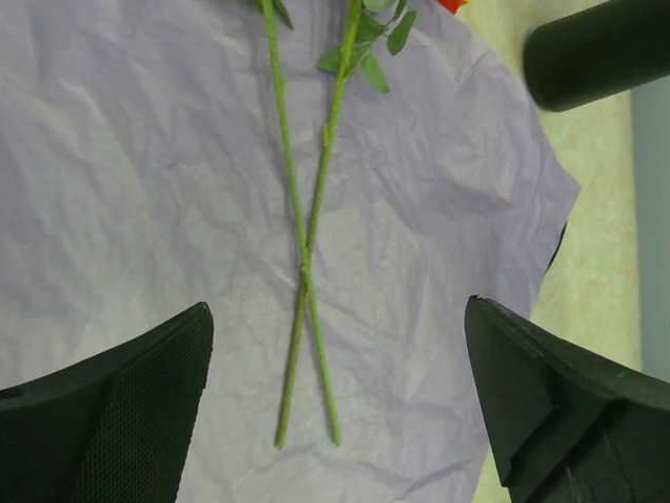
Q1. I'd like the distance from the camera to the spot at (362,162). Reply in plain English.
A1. It's 34 cm away.

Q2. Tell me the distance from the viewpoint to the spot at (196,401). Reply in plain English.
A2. The camera is 13 cm from the spot at (196,401).

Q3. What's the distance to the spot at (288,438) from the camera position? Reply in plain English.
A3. Around 30 cm.

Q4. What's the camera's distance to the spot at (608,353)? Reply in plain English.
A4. Depth: 61 cm.

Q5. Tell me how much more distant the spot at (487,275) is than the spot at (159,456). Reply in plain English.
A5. Around 31 cm, I think.

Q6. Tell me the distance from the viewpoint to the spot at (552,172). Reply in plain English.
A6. About 47 cm from the camera.

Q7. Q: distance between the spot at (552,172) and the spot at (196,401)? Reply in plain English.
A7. It comes to 45 cm.

